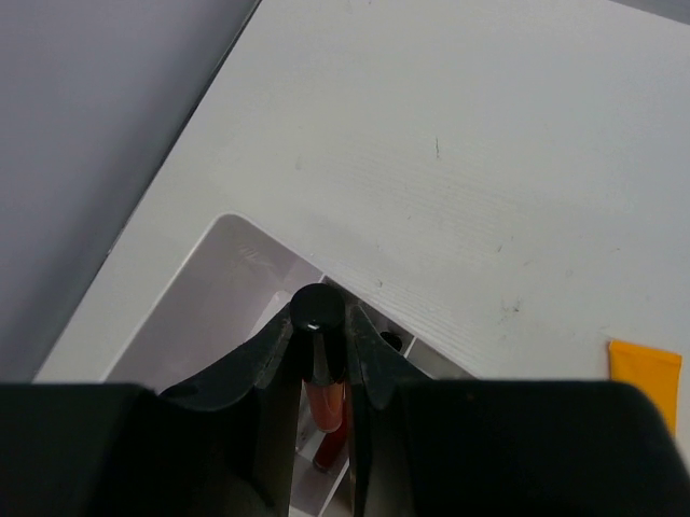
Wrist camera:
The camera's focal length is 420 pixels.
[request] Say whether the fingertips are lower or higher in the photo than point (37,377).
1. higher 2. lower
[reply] 1
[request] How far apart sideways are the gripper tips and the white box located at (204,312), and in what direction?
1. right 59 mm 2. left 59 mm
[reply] 2
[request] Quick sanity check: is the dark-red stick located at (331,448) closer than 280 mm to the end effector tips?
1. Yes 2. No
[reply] 1
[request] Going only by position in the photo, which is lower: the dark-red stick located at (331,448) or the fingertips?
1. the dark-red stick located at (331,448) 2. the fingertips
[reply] 1
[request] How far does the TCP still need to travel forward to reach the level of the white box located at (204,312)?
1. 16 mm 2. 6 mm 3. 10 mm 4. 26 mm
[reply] 4
